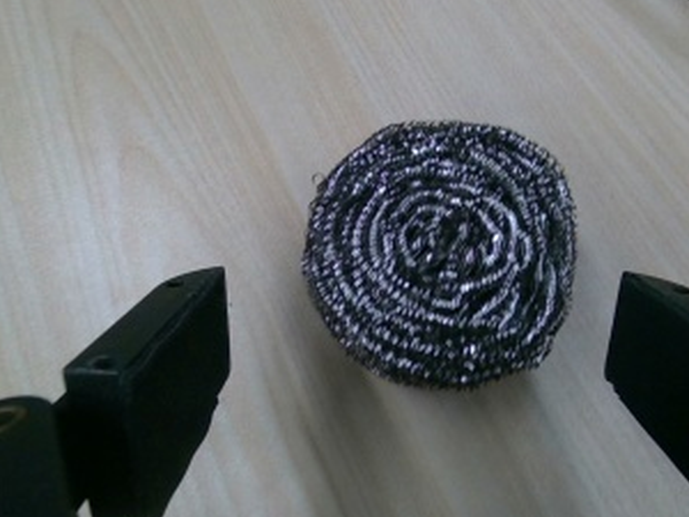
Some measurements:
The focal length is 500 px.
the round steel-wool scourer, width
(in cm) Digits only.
5.5
